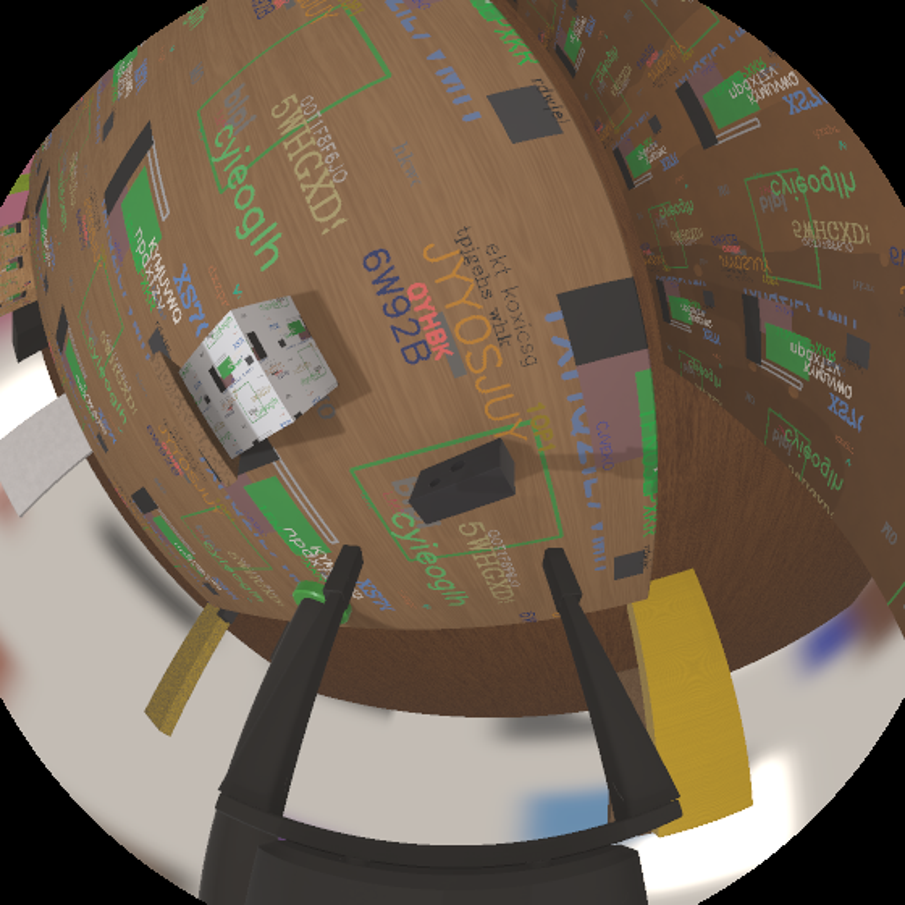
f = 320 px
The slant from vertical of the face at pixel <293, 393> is 0°.
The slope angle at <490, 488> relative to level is 0°.
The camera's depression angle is 57°.
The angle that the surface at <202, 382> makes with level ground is 0°.
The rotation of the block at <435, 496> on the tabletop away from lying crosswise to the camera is 30°.
